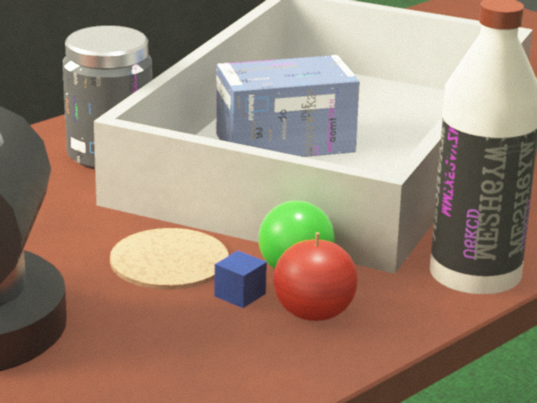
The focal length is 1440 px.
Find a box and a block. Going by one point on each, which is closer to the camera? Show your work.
Box: at (289, 105), depth ≈ 124.4 cm
Block: at (240, 279), depth ≈ 103.2 cm
Compare the depths: 103.2 < 124.4
Closer to the camera: block
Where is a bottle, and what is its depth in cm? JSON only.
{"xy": [487, 159], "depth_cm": 101.9}
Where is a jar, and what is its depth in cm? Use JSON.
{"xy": [100, 81], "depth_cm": 120.0}
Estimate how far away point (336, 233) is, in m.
1.099
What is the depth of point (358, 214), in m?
1.084
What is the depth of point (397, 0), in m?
4.219
